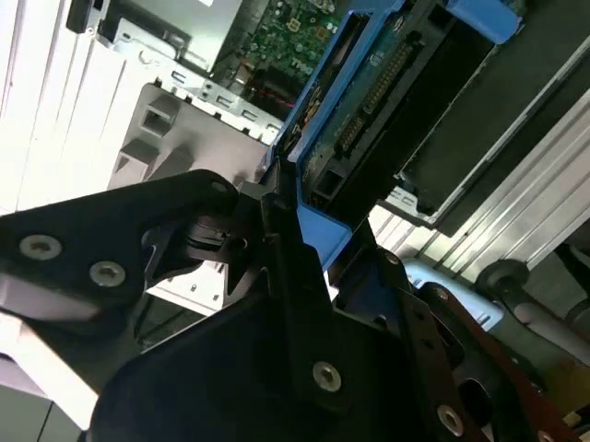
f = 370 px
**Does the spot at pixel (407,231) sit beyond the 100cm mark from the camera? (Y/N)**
N

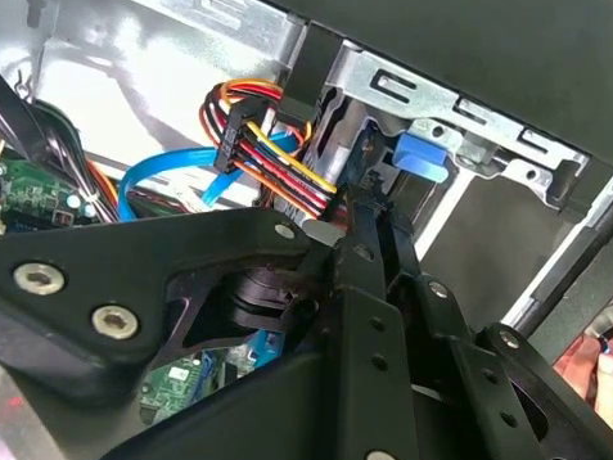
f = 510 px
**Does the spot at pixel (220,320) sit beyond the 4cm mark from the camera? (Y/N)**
Y

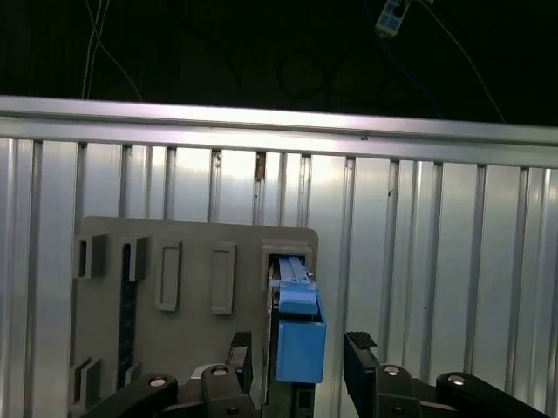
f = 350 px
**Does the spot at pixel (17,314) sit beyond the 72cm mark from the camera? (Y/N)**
N

